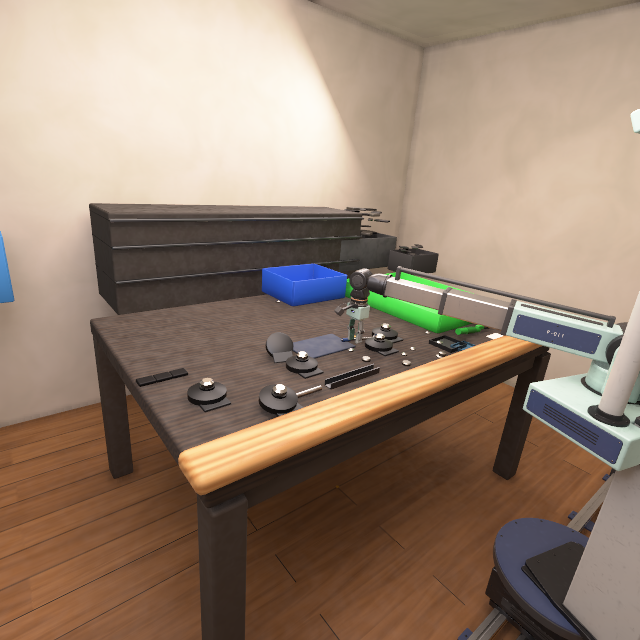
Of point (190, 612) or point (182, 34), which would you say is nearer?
point (190, 612)

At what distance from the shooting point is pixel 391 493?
194.0 centimetres

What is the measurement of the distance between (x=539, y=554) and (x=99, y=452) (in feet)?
6.51

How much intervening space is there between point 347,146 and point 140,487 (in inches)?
101.84

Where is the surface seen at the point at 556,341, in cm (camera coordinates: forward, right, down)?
(116.2, 67.7, 6.2)

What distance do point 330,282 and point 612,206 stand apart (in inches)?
69.87

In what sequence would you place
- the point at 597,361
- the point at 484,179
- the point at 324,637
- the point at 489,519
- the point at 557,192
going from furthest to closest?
the point at 484,179 > the point at 557,192 > the point at 489,519 > the point at 324,637 > the point at 597,361

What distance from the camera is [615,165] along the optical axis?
93.36 inches

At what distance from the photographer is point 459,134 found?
309.0cm

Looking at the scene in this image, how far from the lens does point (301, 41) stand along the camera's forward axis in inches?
100.62

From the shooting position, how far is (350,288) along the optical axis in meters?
2.21

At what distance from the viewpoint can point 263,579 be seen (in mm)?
1486

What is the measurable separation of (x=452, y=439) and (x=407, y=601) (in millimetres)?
1090

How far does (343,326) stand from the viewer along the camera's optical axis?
71.45 inches

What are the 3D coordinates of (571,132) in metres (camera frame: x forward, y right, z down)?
(2.517, 1.560, -1.163)

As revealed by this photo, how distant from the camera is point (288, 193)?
9.321 feet

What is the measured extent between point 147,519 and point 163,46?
2286 millimetres

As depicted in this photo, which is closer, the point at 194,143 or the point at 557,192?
the point at 194,143

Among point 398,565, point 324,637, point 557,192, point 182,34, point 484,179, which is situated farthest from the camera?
point 484,179

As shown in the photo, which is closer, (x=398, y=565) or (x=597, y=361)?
(x=597, y=361)

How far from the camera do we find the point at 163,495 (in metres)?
1.82

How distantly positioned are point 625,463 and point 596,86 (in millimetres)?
2403

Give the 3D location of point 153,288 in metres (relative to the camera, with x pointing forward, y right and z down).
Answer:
(1.987, -0.815, -0.154)
